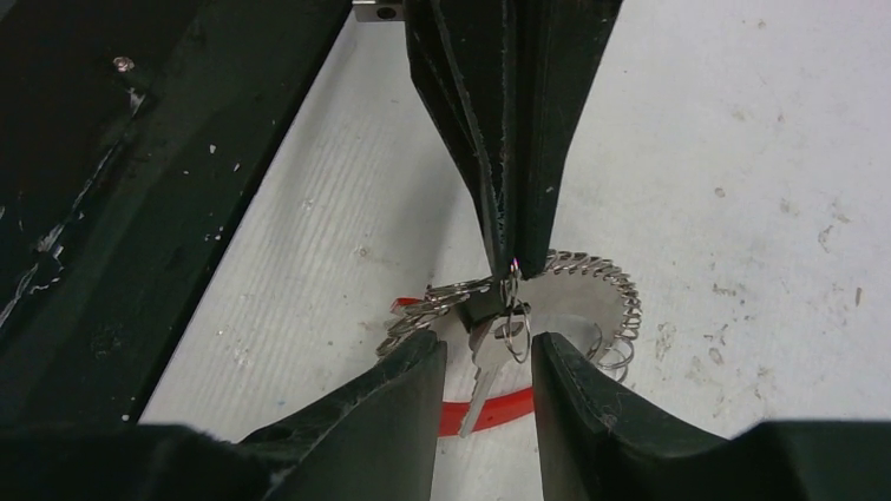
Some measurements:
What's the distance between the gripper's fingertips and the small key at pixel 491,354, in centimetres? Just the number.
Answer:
2.7
